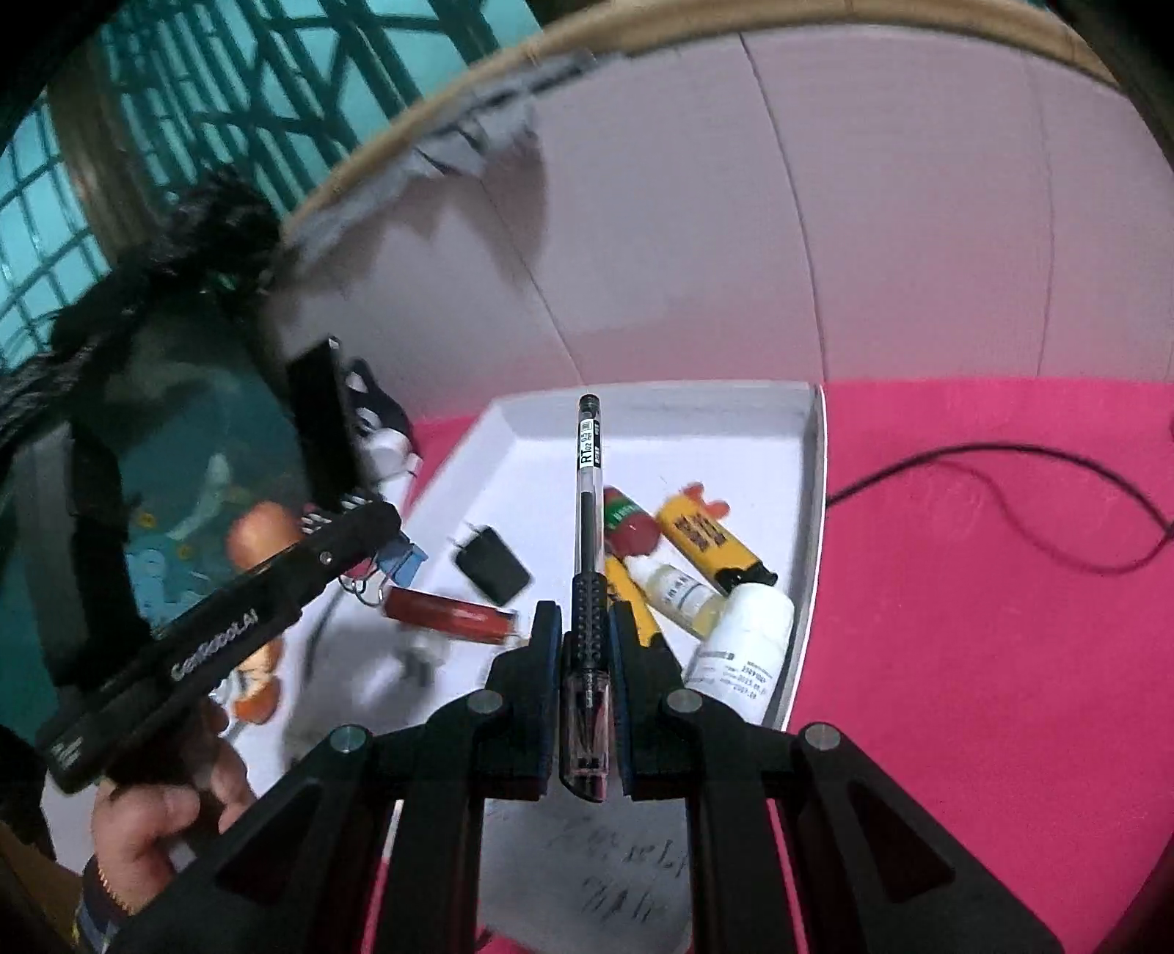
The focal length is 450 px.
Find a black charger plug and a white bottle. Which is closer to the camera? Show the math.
Black charger plug: pixel (491, 561), depth ~ 24.7 cm
White bottle: pixel (742, 646), depth ~ 16.0 cm
Comparison: 16.0 < 24.7
Closer: white bottle
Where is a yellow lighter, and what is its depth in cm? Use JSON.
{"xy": [708, 543], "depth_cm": 22.6}
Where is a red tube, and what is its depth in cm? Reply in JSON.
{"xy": [447, 613], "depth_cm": 24.0}
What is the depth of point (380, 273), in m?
0.337
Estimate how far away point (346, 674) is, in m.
0.275
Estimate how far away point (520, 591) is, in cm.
26.9
